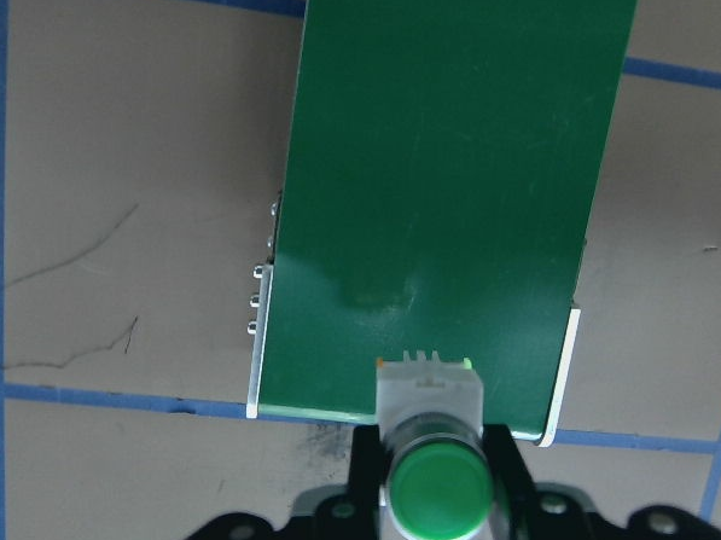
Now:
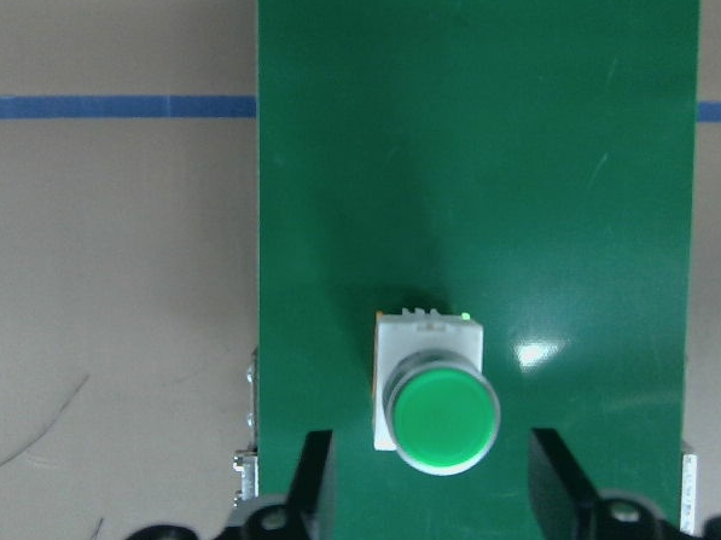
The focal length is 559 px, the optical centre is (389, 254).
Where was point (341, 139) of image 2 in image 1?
[365, 42]
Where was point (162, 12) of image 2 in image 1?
out of view
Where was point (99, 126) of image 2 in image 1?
[167, 3]
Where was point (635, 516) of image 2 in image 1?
on the gripper
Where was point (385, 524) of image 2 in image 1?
[358, 327]
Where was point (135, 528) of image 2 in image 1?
[162, 328]
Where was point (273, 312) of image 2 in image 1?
[299, 163]
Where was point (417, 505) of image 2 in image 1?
[381, 317]
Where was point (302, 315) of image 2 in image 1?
[319, 169]
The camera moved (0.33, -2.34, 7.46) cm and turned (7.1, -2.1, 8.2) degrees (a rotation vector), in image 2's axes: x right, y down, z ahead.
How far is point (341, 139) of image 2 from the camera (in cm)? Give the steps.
In image 1: (365, 42)
Lens distortion: small
Corrected for the turn = (365, 42) rotated by (-7.1, 2.1, -8.2) degrees = (362, 122)
Shift in x = 362 - 341 = 21 px
Pixels from centre = 362 - 389 = -27 px
Depth = (focal length * move right - pixels from centre * move ahead) / shift = (559 * 0.33 - (-27) * 7.46) / 21 = (184.47 - (-201.42)) / 21 = 385.89 / 21 = 18.4 cm
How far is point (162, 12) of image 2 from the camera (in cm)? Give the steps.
In image 1: out of view, so can't triangulate
Estimated depth ≈ 24.7 cm
